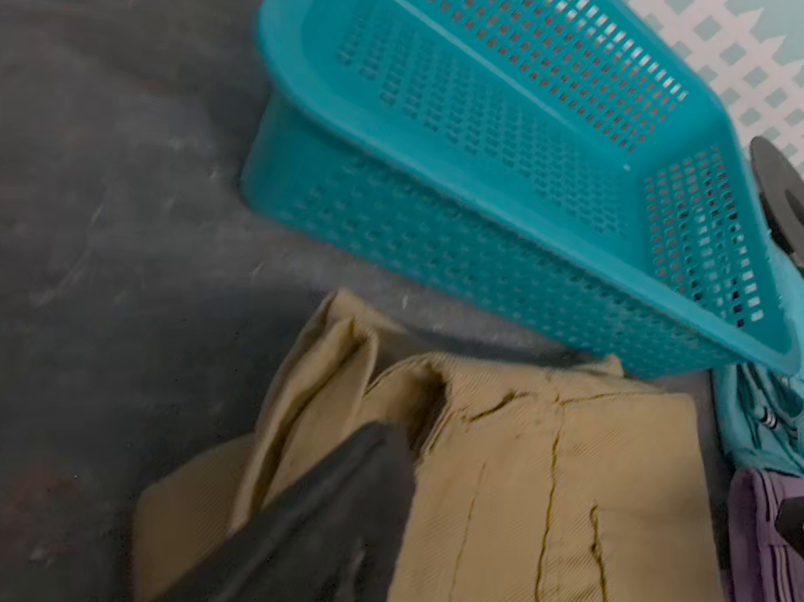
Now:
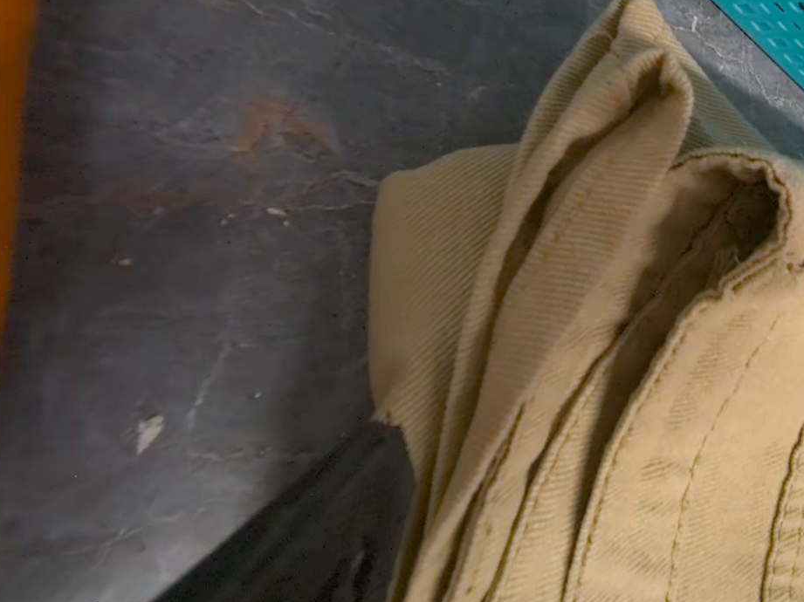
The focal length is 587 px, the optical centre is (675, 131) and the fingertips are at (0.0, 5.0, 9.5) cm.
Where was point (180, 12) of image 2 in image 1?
out of view
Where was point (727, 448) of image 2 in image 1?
[473, 599]
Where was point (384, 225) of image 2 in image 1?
[141, 529]
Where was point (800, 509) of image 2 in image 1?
out of view
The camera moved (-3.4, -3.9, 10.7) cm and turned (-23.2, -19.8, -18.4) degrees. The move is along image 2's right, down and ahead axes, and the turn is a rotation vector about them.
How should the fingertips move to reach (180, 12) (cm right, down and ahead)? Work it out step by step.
In image 1: out of view, so can't triangulate
Depth ≈ 12.0 cm
Right of the camera ≈ -10.2 cm
Down from the camera ≈ -2.3 cm
Offset = (right, down, depth) - fingertips = (-10.2, -2.3, 12.0) - (0.0, 5.0, 9.5) = (-10.2, -7.3, 2.5) cm
Would closing now pinch that exact spot? no
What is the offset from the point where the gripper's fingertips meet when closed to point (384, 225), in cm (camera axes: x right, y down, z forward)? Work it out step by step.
In image 1: (141, 529)
Lens distortion: small, but non-square pixels can throw off triangulation
Depth ≈ 13.2 cm
Right of the camera = (x - centre x) · depth / focal length = (384 - 675) · 13.2 / 587 = -6.5 cm
Down from the camera = (y - centre y) · depth / focal length = (225 - 131) · 13.2 / 587 = 2.1 cm
Offset = (right, down, depth) - fingertips = (-6.5, 2.1, 13.2) - (0.0, 5.0, 9.5) = (-6.5, -2.9, 3.7) cm
Would closing now pinch that exact spot? no
